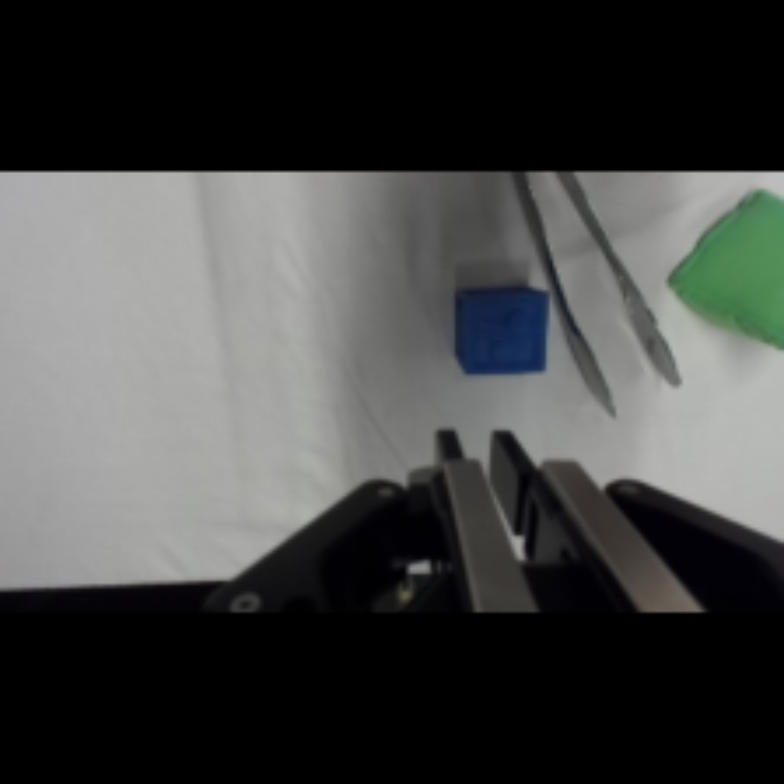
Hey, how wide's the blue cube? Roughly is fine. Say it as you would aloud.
Six centimetres.
